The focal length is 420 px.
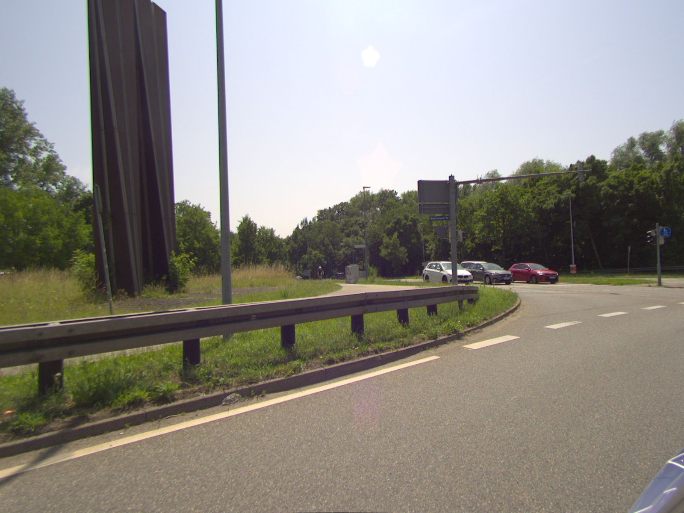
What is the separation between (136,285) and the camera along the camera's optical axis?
15569 mm

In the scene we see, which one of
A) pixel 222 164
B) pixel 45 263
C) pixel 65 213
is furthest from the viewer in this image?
pixel 65 213

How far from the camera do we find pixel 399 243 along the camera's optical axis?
76.1m

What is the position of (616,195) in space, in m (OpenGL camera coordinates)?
(29.66, 6.32, -45.87)

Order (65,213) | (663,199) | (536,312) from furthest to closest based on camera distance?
(65,213), (663,199), (536,312)

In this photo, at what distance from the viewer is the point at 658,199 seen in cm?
4233

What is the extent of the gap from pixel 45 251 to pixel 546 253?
63098mm

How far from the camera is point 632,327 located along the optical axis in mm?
8673

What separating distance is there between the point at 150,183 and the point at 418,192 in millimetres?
12424

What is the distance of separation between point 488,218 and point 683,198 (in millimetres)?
18658

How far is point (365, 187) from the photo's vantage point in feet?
124

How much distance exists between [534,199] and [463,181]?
37618mm

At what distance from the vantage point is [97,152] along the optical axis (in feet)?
51.0

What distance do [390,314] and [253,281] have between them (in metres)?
14.3

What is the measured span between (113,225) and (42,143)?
6714cm

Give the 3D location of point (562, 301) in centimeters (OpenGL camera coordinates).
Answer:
(703, -138, -1357)

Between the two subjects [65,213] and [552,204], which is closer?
[552,204]

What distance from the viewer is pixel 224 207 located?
649 centimetres

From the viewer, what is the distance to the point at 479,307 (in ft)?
32.5

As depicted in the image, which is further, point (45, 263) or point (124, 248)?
point (45, 263)

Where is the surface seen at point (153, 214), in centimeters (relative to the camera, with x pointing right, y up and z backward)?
(-774, 167, -1737)

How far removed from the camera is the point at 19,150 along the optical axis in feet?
190
